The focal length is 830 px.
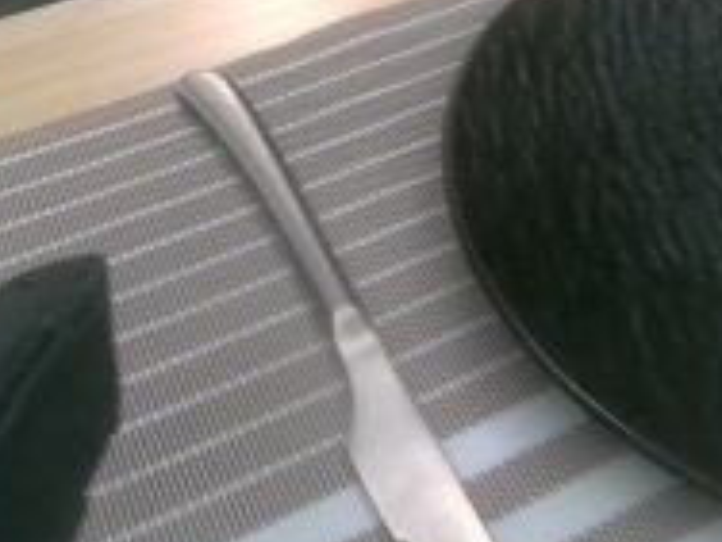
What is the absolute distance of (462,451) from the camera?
20.2cm

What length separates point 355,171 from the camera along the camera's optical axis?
0.252 metres

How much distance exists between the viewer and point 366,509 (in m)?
0.194

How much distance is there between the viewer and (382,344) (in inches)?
8.63

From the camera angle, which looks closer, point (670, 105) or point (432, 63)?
point (670, 105)

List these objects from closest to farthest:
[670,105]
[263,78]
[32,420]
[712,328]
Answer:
[32,420] → [712,328] → [670,105] → [263,78]

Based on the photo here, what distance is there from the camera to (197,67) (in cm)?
28.0

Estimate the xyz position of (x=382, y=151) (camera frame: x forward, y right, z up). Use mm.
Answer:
(256, 6, 37)

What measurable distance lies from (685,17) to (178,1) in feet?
0.578

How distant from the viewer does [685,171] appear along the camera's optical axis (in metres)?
0.240

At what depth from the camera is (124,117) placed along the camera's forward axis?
0.263 meters

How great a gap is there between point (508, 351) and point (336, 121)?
0.094 metres

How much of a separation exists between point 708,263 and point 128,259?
158mm

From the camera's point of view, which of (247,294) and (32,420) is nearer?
(32,420)

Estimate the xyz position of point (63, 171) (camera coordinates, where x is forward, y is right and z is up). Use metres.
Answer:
(0.250, -0.091, 0.031)

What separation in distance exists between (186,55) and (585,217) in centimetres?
14.6

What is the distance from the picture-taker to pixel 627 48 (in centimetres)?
26.2

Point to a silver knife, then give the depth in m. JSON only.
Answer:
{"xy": [385, 413], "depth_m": 0.206}
